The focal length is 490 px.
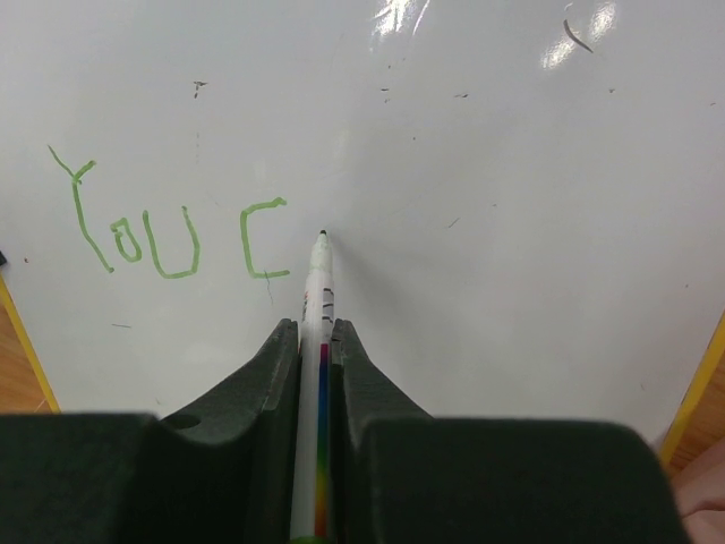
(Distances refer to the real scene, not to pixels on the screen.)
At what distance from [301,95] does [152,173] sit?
0.076 metres

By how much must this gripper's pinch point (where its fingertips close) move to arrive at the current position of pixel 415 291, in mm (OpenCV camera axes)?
(36, -10, 65)

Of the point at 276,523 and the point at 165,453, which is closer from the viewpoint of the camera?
the point at 165,453

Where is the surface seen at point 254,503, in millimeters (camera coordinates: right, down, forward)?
(-15, 31, 64)

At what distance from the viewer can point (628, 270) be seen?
0.195 meters

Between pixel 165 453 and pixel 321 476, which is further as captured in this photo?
pixel 321 476

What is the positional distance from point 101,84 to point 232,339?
0.423 ft

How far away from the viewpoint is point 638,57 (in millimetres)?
159

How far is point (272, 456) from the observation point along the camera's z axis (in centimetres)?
7.8

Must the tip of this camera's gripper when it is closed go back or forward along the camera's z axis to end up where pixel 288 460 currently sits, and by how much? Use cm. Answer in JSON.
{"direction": "back", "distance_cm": 4.9}

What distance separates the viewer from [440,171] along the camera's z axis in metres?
0.186

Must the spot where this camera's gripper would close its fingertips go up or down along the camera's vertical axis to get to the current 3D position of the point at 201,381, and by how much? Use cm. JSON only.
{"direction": "down", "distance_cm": 4.1}

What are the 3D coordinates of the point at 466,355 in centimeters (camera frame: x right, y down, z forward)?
(4.8, 3.8, 22.8)

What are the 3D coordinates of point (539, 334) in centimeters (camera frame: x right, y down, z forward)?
(7.7, 2.7, 21.6)

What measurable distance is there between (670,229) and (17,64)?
26.5 cm

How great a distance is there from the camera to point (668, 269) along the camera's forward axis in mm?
192

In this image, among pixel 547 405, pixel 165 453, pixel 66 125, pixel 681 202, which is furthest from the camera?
pixel 547 405

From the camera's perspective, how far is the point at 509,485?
1.28 inches

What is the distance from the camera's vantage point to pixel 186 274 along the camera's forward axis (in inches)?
8.97

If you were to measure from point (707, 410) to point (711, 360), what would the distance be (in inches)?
5.50

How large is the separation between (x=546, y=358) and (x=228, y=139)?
0.548 ft

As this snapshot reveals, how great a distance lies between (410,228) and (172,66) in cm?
11.2

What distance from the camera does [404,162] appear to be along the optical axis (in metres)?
0.186

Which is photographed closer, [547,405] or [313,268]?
[313,268]

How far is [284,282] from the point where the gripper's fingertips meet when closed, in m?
0.078

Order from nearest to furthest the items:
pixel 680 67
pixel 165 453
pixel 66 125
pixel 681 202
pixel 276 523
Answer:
1. pixel 165 453
2. pixel 276 523
3. pixel 680 67
4. pixel 681 202
5. pixel 66 125

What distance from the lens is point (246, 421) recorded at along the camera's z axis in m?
0.073
